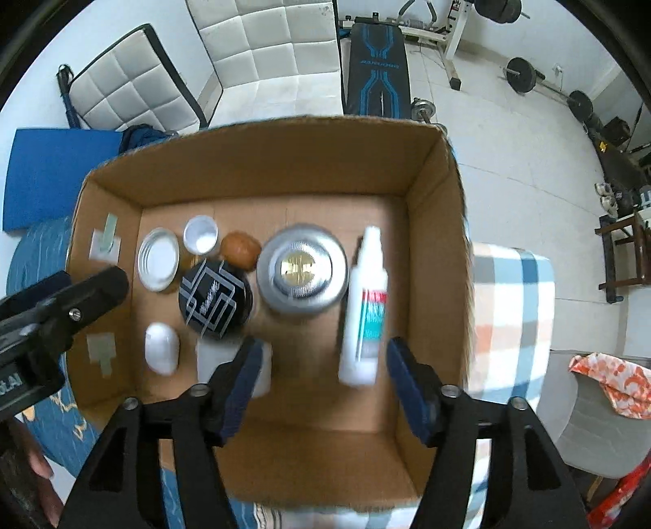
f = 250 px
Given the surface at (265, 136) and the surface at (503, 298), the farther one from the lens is the surface at (503, 298).
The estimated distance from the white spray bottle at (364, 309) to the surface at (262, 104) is 69 cm.
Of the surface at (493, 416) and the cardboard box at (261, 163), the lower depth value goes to the surface at (493, 416).
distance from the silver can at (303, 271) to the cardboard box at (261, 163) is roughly 8 cm
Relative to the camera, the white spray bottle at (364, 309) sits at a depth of 18 cm.
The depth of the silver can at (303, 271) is 16 cm.
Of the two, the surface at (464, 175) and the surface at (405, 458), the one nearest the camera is the surface at (405, 458).
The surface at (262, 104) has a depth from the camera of 58 cm.
